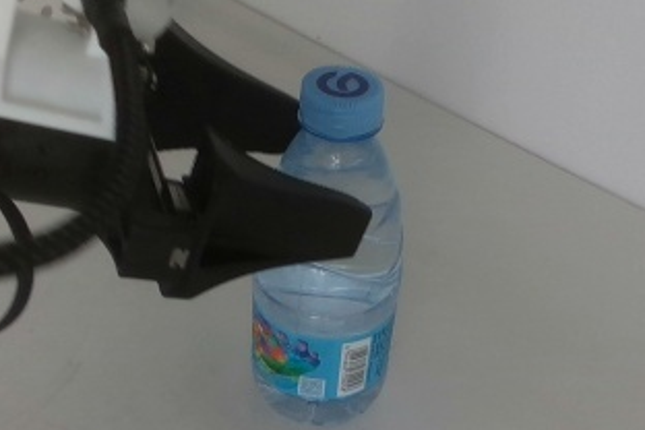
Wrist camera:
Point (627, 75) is 8.1 centimetres above the tabletop.
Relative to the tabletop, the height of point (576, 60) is 7.7 centimetres.
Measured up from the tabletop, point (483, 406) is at 0.0 centimetres.
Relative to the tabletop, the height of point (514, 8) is 9.3 centimetres.
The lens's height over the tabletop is 32.7 centimetres.
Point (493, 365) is 0.0 centimetres above the tabletop.
